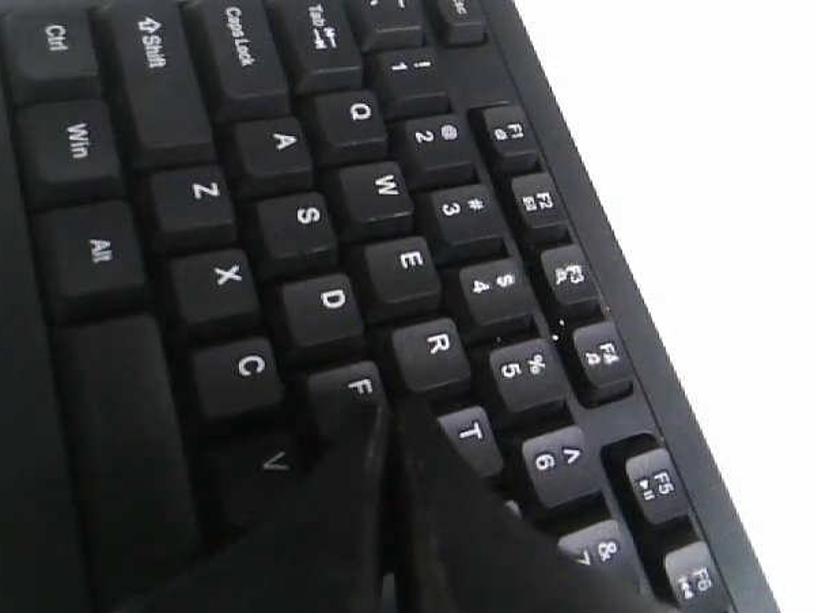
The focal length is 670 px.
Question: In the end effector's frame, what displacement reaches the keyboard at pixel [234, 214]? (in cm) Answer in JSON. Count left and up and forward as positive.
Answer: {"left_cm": 3.2, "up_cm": 4.2, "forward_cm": 3.6}

